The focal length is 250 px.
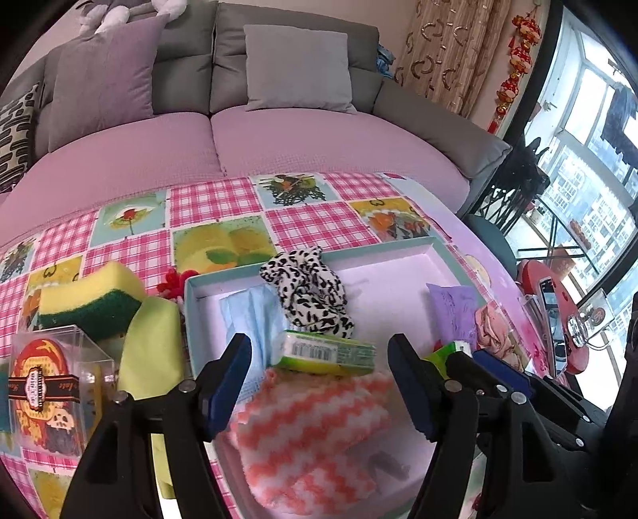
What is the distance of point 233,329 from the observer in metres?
0.18

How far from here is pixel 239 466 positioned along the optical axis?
0.13 metres

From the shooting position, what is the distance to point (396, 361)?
0.331 feet

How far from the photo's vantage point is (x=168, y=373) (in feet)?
0.47

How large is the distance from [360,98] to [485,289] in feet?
3.28

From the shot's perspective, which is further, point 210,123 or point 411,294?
point 210,123

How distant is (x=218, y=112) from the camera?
674mm

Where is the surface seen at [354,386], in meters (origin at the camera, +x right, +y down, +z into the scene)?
(0.024, 0.074, 0.149)

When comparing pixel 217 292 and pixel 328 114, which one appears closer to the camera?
pixel 217 292

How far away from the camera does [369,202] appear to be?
0.37 m

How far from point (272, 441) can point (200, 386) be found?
6.5cm

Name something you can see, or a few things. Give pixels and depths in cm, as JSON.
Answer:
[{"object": "flat tissue pack", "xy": [327, 353], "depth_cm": 14.6}, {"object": "pink-and-white zigzag cloth", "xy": [311, 431], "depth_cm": 11.9}]

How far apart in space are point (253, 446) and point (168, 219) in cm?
27.1

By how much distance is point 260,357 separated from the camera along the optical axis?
0.550ft

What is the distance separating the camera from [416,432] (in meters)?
0.17

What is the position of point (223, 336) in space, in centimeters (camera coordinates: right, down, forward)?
(-7.9, 5.2, 18.9)

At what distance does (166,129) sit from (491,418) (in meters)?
0.76

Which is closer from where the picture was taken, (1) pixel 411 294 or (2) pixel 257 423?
(2) pixel 257 423
